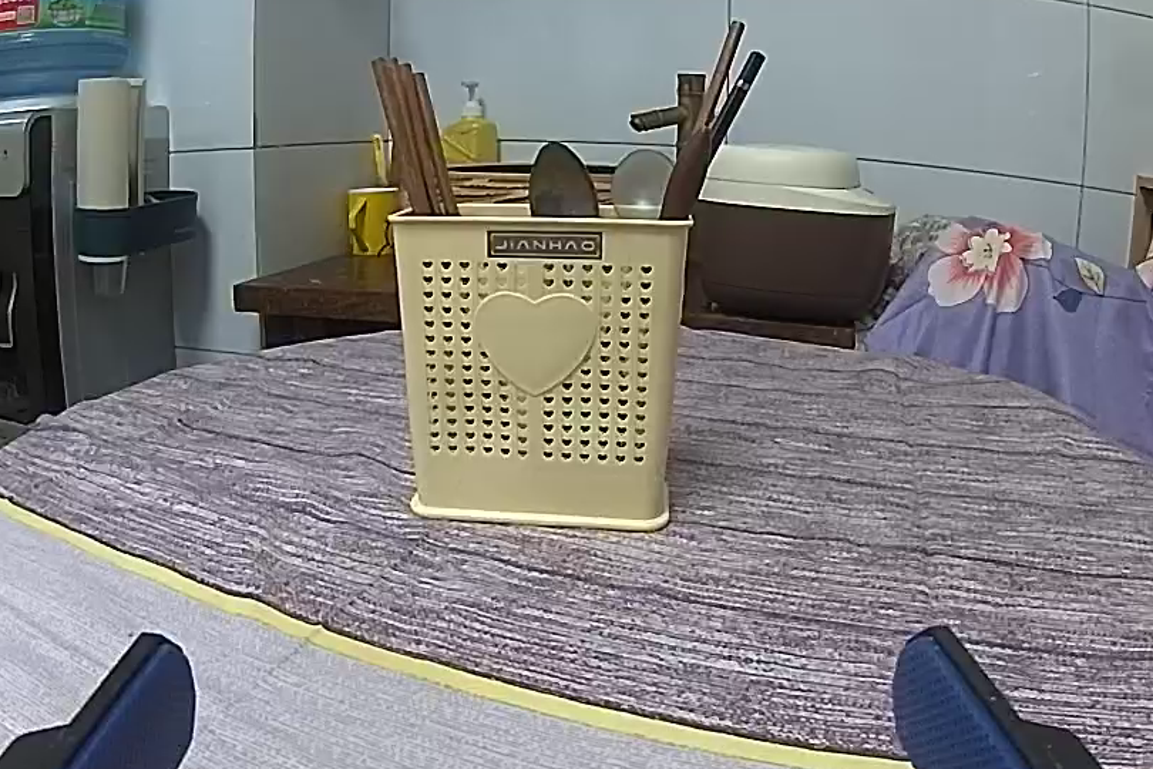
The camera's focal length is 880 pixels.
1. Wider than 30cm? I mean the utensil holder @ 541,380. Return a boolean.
False
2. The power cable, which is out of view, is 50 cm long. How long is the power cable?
The power cable is 50 cm long.
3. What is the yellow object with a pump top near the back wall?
Bottle
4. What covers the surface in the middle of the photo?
It is covered with a greyish-purple cloth or mat with a wood-grain look.
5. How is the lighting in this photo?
Fairly even indoor lighting
